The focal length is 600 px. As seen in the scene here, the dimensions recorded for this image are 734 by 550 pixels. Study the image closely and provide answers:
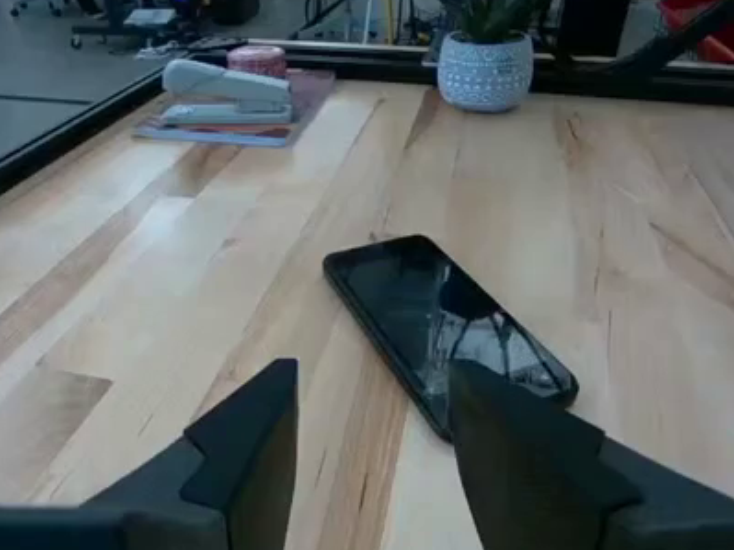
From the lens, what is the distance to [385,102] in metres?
0.615

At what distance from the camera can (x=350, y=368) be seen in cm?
29.5

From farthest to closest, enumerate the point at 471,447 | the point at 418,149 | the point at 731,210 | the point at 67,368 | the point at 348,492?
1. the point at 418,149
2. the point at 731,210
3. the point at 67,368
4. the point at 348,492
5. the point at 471,447

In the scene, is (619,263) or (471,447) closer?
(471,447)

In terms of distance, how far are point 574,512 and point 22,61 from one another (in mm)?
4561

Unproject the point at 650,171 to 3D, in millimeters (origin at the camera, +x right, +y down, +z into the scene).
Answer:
(217, -79, 476)

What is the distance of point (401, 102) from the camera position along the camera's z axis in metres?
0.614

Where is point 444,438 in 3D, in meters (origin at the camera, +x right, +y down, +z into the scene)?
(0.033, 0.071, 0.260)

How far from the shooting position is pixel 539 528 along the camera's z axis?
0.240ft

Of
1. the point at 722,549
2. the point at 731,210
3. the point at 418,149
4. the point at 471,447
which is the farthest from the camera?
the point at 418,149

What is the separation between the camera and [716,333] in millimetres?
319

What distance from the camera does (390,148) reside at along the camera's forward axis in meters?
0.518

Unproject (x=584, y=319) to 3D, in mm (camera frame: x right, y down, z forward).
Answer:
(115, 24, 328)

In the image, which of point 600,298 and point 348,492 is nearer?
point 348,492

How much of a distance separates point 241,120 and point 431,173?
202 millimetres

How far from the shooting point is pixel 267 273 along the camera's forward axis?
363mm

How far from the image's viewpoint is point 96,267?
368 millimetres

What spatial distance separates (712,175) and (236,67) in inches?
17.53

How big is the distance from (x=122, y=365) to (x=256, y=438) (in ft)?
0.825

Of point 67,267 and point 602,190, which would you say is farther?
point 602,190

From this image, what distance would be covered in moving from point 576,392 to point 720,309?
0.378ft

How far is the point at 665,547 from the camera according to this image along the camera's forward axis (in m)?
0.052

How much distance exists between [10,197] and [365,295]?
0.307 metres
